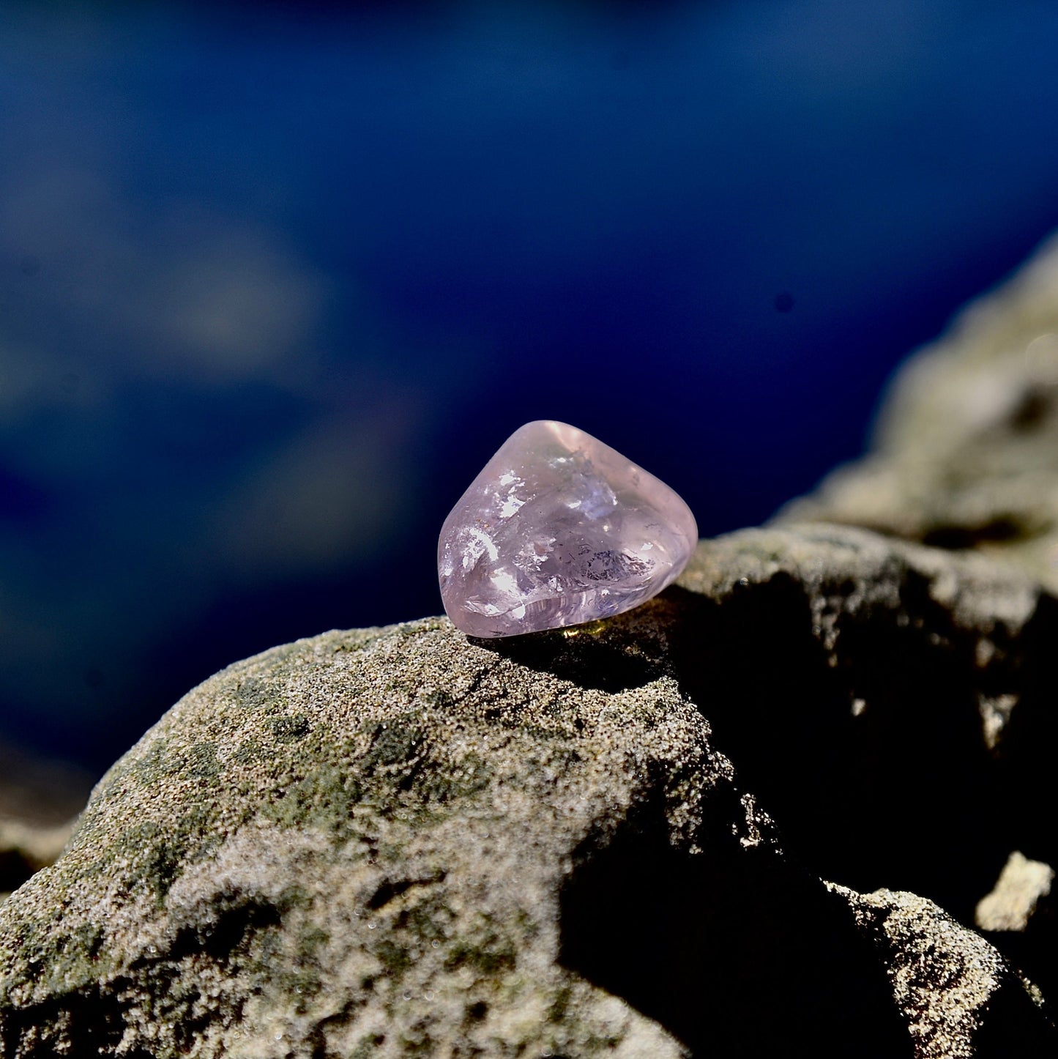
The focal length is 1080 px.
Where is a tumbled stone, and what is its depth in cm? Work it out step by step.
Pixel: (559, 536)
Opposite edges: (438, 570), (683, 502)
Apparent size = √((683 - 438)² + (570 - 502)²) = 254 px
Physical size ≈ 2.3 cm
Distance = focal length · physical size / apparent size = 1080 · 2.3 / 254 = 9.8 cm
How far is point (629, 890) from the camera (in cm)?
8.1
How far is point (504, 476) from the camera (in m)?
0.10
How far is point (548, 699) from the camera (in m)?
0.09
